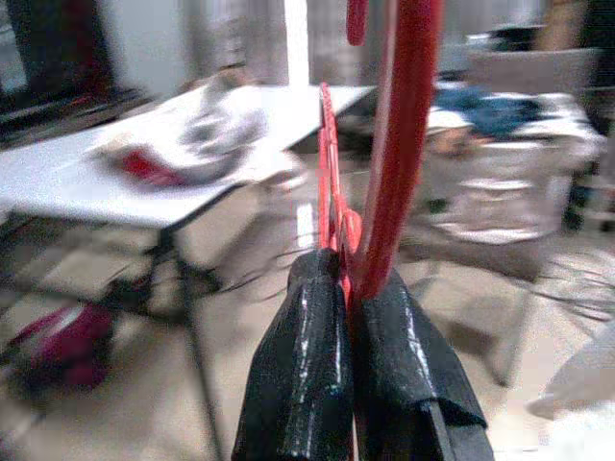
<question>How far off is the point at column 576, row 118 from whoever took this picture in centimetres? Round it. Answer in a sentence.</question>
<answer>Seen from the camera, the point at column 576, row 118 lies at a depth of 90 centimetres.</answer>
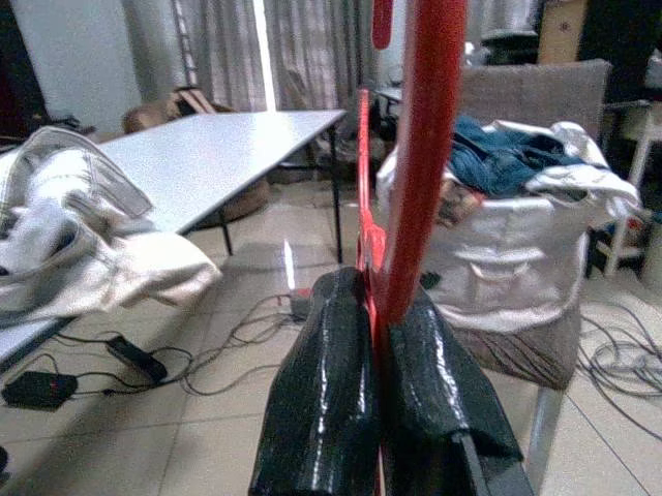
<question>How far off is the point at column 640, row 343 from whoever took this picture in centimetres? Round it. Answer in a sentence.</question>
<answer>Seen from the camera, the point at column 640, row 343 lies at a depth of 125 centimetres.</answer>
